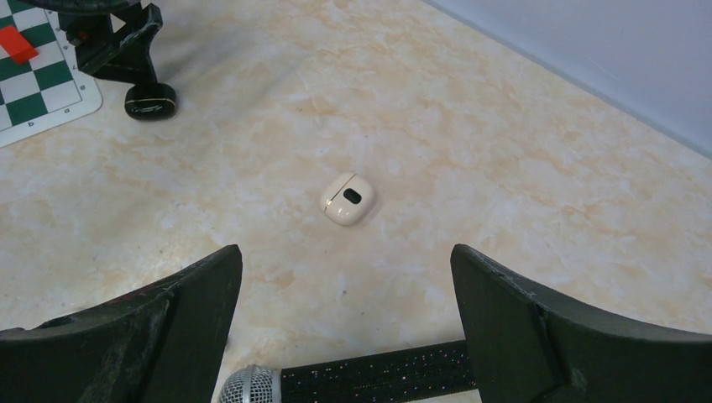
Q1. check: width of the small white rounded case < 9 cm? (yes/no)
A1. Yes

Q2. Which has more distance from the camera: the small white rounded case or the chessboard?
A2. The chessboard

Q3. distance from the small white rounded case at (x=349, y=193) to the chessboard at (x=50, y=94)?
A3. About 37.6 cm

